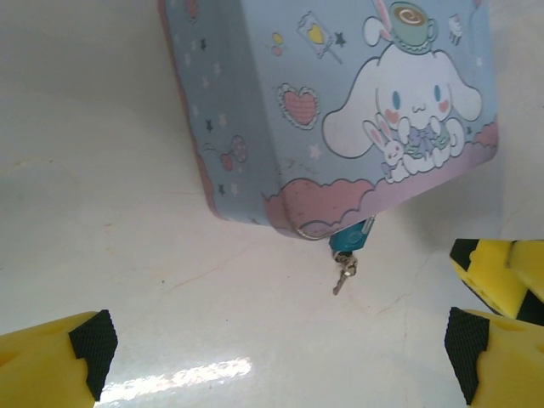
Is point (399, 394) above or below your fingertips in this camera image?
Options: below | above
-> below
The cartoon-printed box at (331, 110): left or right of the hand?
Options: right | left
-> right
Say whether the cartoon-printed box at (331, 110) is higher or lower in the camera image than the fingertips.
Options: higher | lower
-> higher
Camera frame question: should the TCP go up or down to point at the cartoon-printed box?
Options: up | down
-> up
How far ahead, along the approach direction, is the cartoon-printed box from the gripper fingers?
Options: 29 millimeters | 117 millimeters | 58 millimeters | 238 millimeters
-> 58 millimeters
